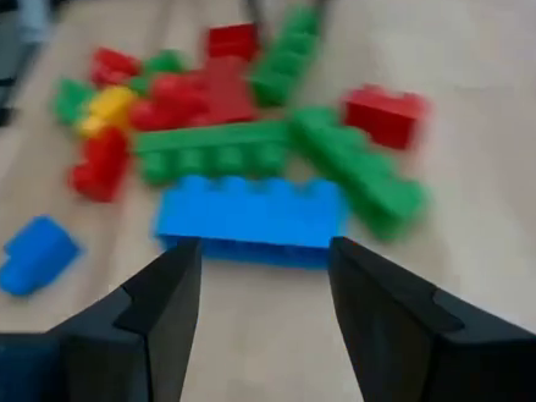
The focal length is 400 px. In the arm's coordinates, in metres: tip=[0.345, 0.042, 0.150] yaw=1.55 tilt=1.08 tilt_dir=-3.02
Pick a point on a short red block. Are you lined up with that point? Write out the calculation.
Short red block: pixel (97, 175)
Going straight down, the gripper lands at: (315, 390)
Offset right in the picture: about -0.152 m
Offset up in the picture: about 0.158 m
Picture right, in the arm's axes = (cos(yaw), sin(yaw)) = (cos(1.55), sin(1.55)) = (0.021, 1.000)
Picture up, in the arm's axes = (-sin(yaw), cos(yaw)) = (-1.000, 0.021)
Move = offset right * picture right + offset up * picture up = -0.152 * (0.021, 1.000) + 0.158 * (-1.000, 0.021) = (-0.161, -0.149) m
Goal = tip + move = (0.345, 0.042) + (-0.161, -0.149) = (0.184, -0.107) m
Length of the move = sqrt((-0.161)^2 + (-0.149)^2) = 0.219 m
Lined up (within 0.02 m)? 0.219 >= 0.02, so no
